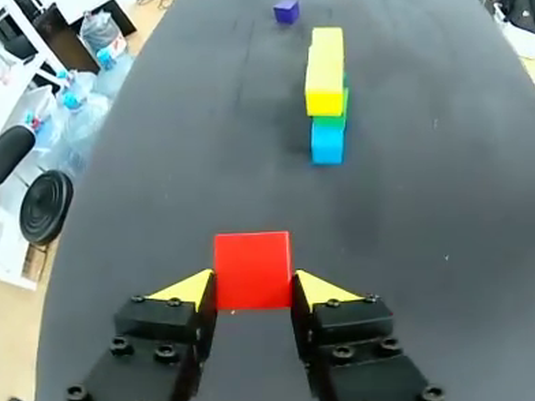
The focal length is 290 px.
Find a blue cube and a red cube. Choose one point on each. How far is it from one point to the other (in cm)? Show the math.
Blue cube: pixel (326, 138), depth ≈ 26.8 cm
Red cube: pixel (250, 261), depth ≈ 10.8 cm
Difference across the image ≈ 9.6 cm
Depth difference = 26.8 − 10.8 = 16.0 cm
Straight-line distance = √(difference across the image² + depth difference²) = √(9.6² + 16.0²) = 18.7 cm
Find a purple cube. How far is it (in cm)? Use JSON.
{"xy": [287, 10], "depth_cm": 40.6}
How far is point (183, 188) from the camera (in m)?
0.313
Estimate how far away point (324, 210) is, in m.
0.267
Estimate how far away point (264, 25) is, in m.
0.441
